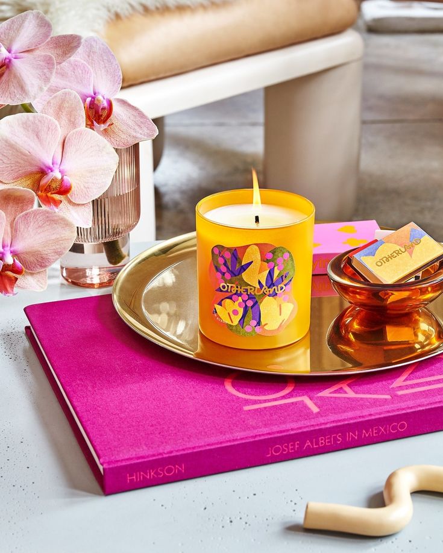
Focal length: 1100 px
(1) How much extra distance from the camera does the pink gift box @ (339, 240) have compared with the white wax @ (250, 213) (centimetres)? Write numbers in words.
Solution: thirteen centimetres
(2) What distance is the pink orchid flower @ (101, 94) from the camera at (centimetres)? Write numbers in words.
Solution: seventy-six centimetres
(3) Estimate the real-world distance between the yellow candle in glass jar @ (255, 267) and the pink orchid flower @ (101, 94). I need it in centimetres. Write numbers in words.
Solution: sixteen centimetres
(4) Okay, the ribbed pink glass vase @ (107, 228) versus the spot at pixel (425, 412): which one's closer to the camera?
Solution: the spot at pixel (425, 412)
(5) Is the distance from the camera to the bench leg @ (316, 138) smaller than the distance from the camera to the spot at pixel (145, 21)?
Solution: no
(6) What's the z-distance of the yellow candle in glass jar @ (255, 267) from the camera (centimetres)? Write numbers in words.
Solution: seventy-six centimetres
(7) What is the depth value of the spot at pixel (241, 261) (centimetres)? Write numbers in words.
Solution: seventy-six centimetres
